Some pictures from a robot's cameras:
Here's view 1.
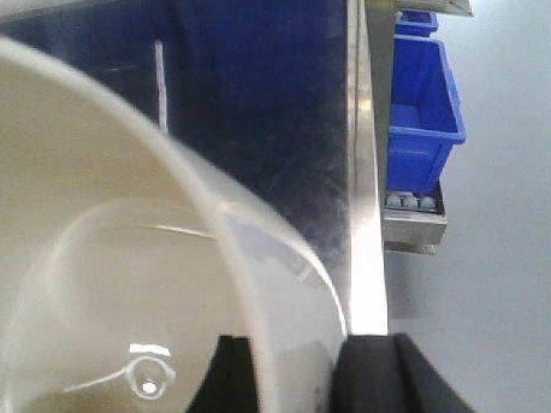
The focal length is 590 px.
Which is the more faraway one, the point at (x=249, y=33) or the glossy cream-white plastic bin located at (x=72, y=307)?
The point at (x=249, y=33).
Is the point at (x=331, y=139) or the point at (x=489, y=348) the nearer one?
The point at (x=331, y=139).
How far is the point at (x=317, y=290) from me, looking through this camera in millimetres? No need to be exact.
About 118 millimeters.
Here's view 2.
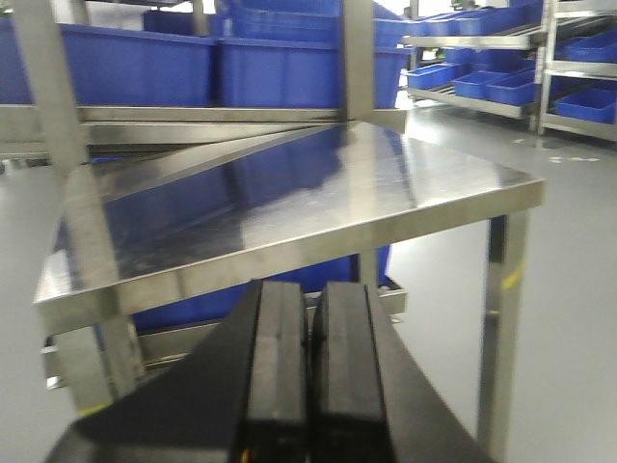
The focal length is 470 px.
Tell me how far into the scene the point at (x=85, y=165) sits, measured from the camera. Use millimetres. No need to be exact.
About 848 millimeters.
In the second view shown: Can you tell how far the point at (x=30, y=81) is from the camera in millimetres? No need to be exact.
About 811 millimeters.
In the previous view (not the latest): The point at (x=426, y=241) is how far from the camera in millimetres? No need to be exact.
About 1164 millimeters.
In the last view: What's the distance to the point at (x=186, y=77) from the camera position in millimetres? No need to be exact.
About 1038 millimeters.
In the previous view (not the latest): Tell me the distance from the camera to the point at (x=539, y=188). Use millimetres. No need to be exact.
About 1473 millimeters.
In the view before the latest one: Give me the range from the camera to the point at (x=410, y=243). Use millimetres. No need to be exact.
About 1173 millimeters.
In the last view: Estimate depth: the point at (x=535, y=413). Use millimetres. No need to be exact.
About 1367 millimeters.
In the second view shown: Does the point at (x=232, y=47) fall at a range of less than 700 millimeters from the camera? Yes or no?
No.
